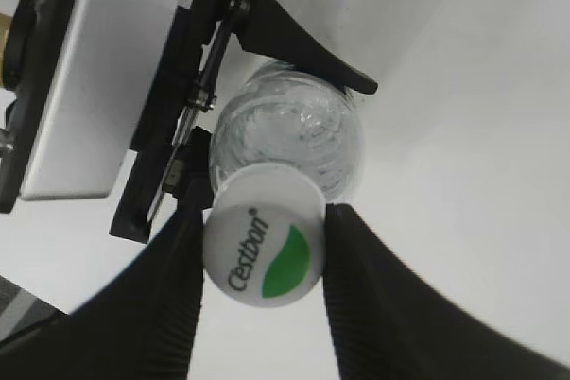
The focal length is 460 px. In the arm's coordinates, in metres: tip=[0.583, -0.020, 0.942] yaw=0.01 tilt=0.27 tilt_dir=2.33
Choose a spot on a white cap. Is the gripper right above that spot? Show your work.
White cap: at (265, 249)
Where the gripper would land: (265, 239)
Error right in the image ≈ 0.001 m
Error up in the image ≈ 0.000 m
Image right, in the arm's axes = (cos(yaw), sin(yaw)) = (cos(0.01), sin(0.01)) = (1.000, 0.010)
Image up, in the arm's axes = (-sin(yaw), cos(yaw)) = (-0.010, 1.000)
Move = error right × image right + error up × image up = 0.001 × (1.000, 0.010) + 0.000 × (-0.010, 1.000) = (0.001, 0.000) m
New position = tip + move = (0.583, -0.020) + (0.001, 0.000) = (0.584, -0.020) m
Length of the move = √(0.001² + 0.000²) = 0.001 m
Lined up (within 0.02 m)? 0.001 < 0.02, so yes
